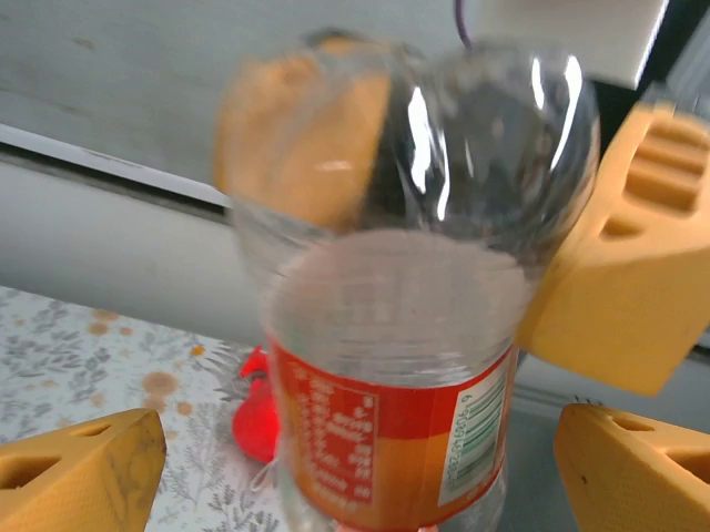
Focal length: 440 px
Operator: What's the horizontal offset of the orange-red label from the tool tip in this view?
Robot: Right 0.005 m.
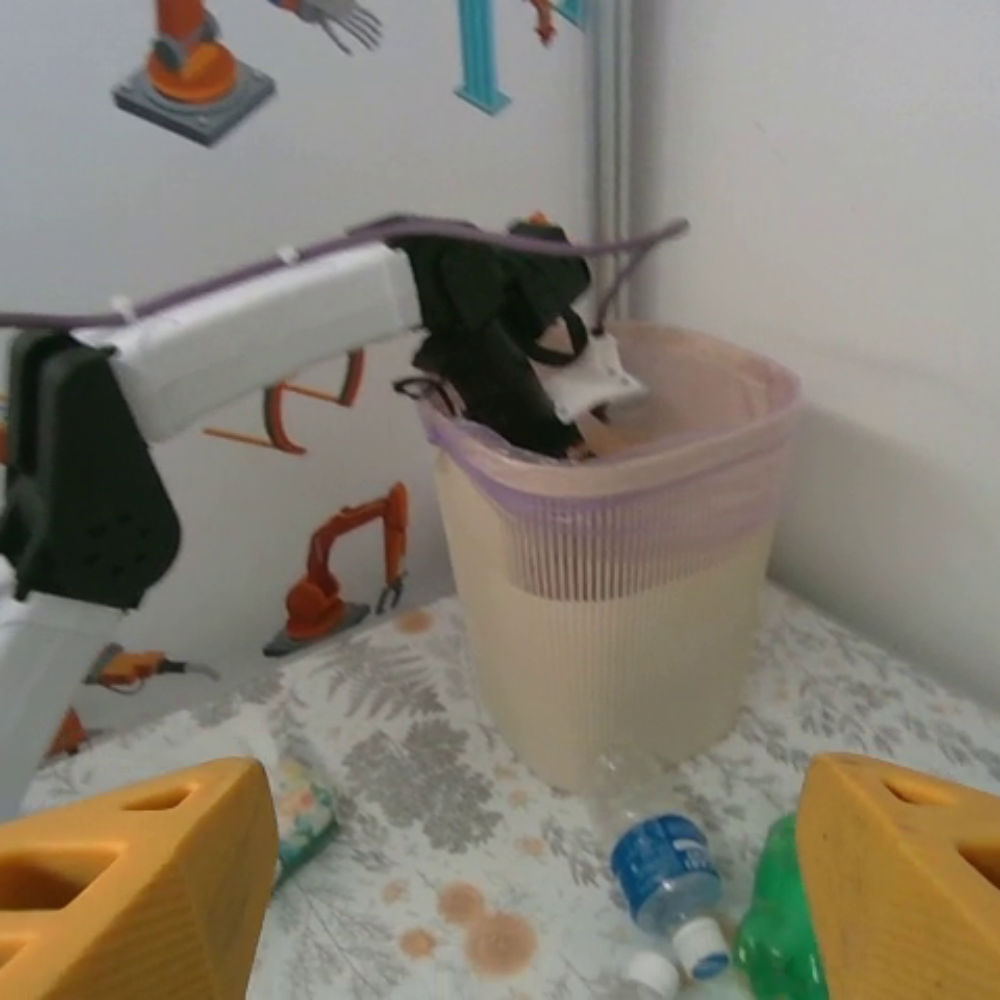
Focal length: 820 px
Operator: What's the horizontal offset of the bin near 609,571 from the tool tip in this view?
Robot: Right 0.049 m.
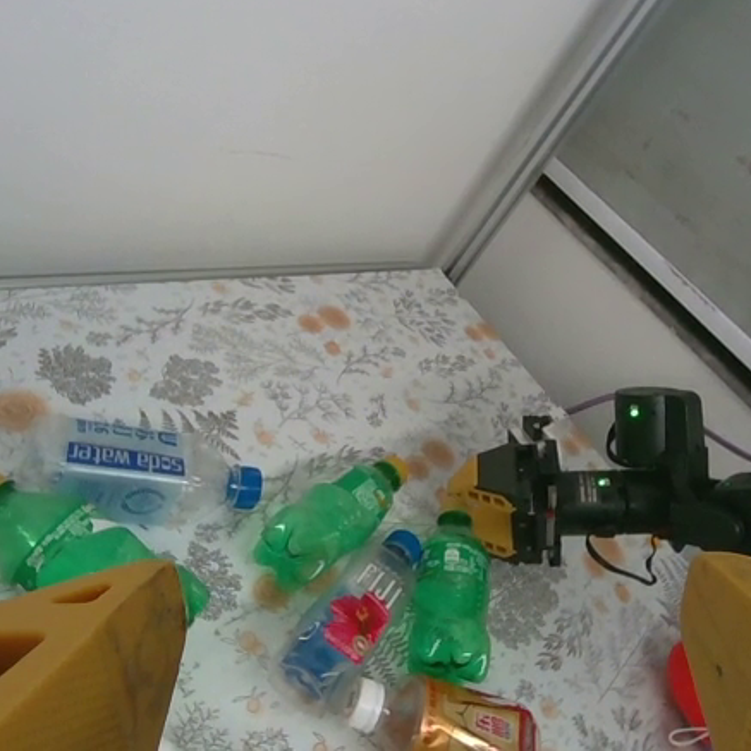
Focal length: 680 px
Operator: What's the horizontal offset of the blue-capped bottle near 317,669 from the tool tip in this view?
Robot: Left 0.068 m.
